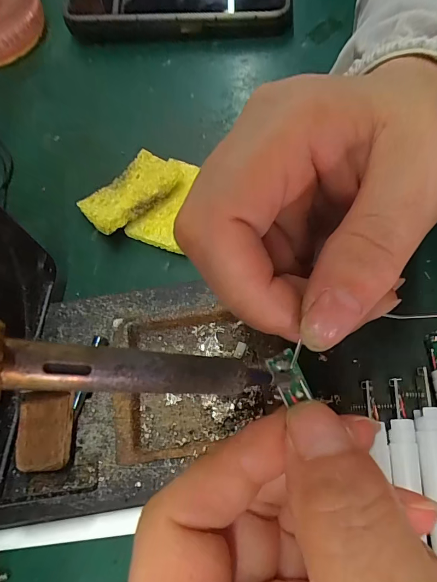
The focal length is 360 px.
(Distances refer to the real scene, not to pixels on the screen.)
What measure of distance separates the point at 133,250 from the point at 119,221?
1.7cm

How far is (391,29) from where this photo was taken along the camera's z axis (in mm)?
146

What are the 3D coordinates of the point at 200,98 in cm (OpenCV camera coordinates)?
(-1.0, -12.2, 26.5)

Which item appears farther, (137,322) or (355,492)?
(137,322)

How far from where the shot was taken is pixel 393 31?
0.145 metres

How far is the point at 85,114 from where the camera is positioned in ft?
0.894

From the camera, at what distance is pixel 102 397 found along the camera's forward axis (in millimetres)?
168

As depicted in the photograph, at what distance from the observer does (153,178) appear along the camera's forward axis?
22.2 centimetres

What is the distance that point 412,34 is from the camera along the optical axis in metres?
0.138

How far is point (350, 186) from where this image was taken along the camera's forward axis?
0.107 meters

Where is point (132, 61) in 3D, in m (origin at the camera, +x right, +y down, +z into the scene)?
(-0.057, -0.153, 0.289)

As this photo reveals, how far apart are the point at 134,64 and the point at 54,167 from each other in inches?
3.78

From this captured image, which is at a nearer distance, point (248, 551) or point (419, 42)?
point (248, 551)

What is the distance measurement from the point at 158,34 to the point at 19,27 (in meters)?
0.091

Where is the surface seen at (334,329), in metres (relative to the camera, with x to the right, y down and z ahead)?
(0.030, 0.010, 0.091)

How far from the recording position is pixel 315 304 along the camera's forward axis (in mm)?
91

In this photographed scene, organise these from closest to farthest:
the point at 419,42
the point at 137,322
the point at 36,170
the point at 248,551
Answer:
the point at 248,551 → the point at 419,42 → the point at 137,322 → the point at 36,170

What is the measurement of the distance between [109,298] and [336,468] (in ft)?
0.498

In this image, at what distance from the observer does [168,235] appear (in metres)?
0.211

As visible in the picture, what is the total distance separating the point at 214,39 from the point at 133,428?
268mm

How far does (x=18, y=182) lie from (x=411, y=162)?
9.24 inches

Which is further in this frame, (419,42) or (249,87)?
(249,87)

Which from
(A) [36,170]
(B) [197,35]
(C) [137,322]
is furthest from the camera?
(B) [197,35]
